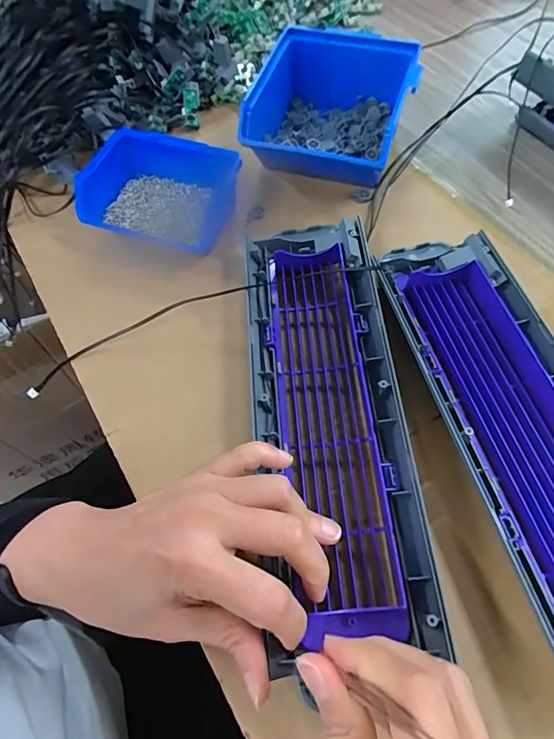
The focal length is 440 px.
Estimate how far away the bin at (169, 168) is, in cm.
33.9
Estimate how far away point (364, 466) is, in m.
0.250
